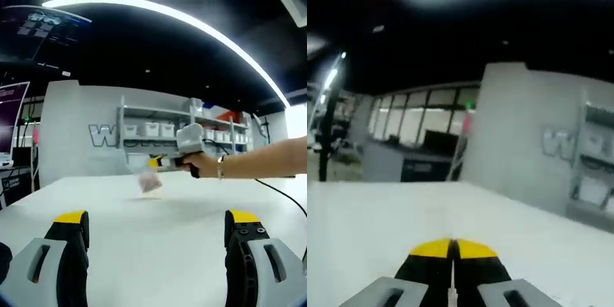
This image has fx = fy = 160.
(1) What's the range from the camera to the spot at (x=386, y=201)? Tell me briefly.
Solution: Approximately 42.3 centimeters.
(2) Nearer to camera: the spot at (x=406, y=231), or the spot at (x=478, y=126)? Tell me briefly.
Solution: Going with the spot at (x=406, y=231).
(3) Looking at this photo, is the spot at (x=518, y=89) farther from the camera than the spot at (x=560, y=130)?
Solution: Yes
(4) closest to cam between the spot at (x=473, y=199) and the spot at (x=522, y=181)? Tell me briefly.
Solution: The spot at (x=473, y=199), I think.
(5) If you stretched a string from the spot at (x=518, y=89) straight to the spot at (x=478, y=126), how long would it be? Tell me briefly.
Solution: Roughly 101.6 centimeters.
